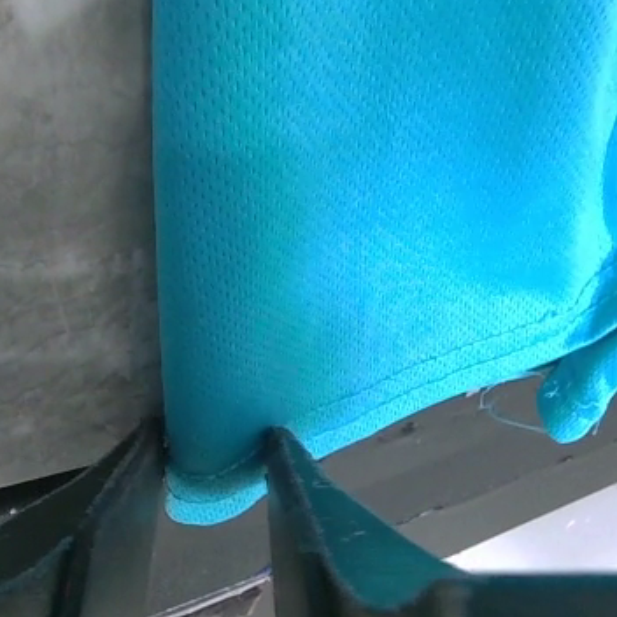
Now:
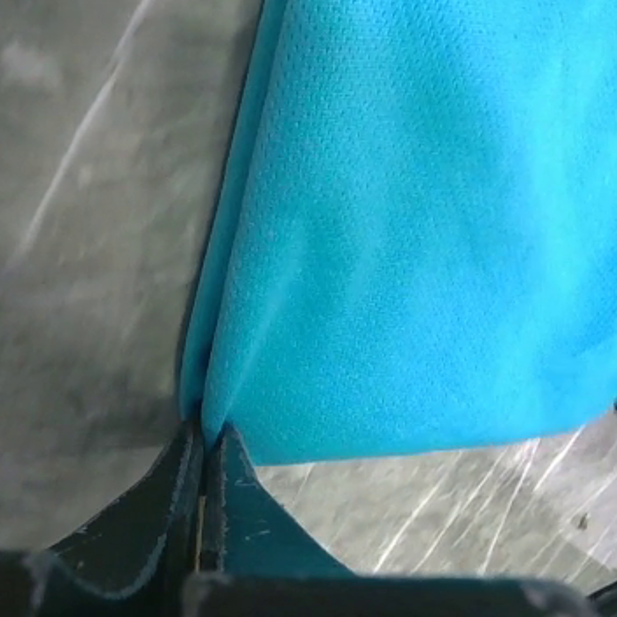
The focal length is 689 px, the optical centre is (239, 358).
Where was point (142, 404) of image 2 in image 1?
moved
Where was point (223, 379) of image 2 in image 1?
moved
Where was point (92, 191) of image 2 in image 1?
moved
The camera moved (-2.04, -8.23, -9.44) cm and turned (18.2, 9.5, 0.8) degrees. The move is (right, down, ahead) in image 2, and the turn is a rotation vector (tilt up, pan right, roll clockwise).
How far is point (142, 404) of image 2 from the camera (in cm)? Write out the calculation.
Same point in image 1: it moved, so can't triangulate
Depth: about 14.2 cm
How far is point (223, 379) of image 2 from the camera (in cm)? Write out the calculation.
Same point in image 1: it moved, so can't triangulate
Depth: about 14.3 cm
